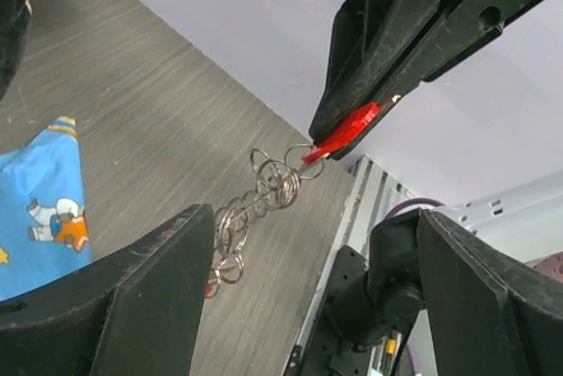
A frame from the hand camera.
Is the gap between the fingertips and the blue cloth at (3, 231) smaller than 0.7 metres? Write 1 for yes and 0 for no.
1
